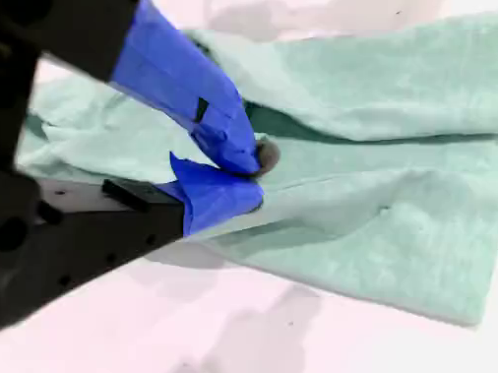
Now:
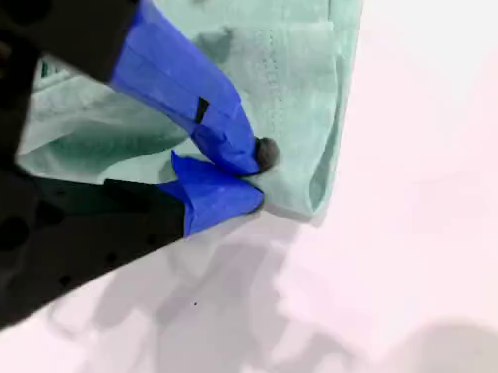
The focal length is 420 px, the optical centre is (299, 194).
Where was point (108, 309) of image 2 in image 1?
[247, 346]
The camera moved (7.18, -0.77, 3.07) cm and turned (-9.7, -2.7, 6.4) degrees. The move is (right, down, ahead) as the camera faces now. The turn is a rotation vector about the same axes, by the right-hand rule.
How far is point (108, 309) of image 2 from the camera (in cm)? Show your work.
In image 1: (247, 346)
Lens distortion: too large to triangulate
Estimated depth ≈ 17.9 cm
